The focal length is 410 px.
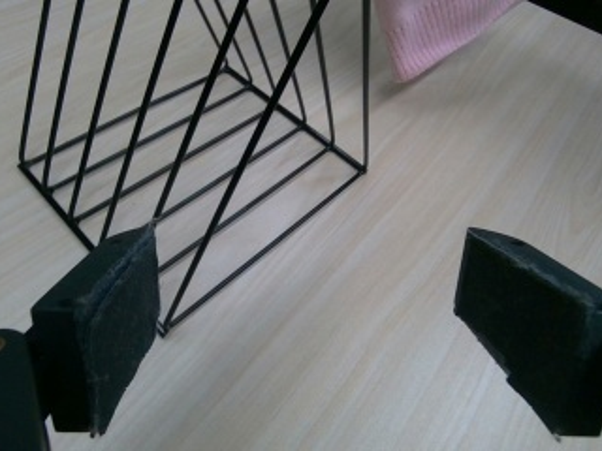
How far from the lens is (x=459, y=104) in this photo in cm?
40.5

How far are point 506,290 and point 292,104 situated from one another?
303 mm

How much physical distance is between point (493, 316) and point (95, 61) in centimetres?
37.2

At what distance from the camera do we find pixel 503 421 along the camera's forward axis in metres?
0.235

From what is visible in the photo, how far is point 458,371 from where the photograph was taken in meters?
0.247

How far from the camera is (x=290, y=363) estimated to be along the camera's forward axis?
229 millimetres

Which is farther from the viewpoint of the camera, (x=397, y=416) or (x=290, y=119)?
(x=290, y=119)

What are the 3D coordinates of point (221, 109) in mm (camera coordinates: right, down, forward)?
(-67, -97, 337)

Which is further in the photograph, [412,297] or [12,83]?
[12,83]

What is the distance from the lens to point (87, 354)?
63 mm

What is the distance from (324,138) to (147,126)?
0.462ft

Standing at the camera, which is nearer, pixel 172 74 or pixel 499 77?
pixel 172 74

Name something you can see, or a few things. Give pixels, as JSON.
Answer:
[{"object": "rack", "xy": [194, 139]}]

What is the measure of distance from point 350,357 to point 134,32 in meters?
0.348

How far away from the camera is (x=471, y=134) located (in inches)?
15.00

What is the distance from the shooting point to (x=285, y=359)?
0.230 m

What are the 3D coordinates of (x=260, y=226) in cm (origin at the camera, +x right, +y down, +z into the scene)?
(-2.8, 0.1, 27.8)

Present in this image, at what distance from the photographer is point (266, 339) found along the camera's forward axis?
0.769 ft
